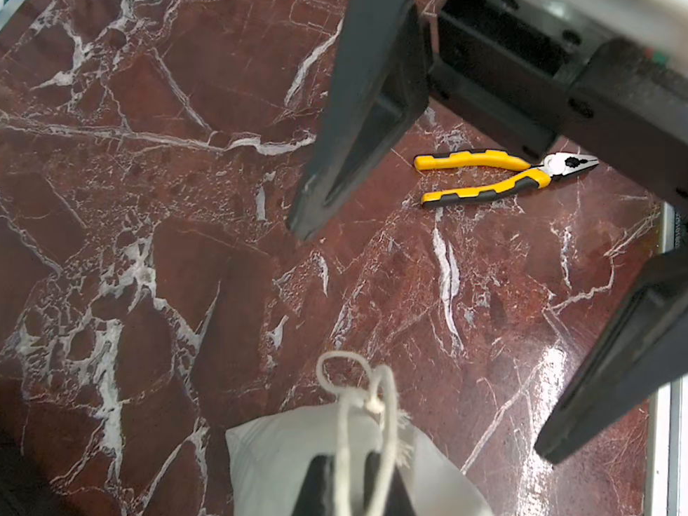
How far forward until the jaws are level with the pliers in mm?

Approx. 362 mm.

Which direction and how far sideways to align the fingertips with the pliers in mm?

Roughly 125 mm right for the pliers.

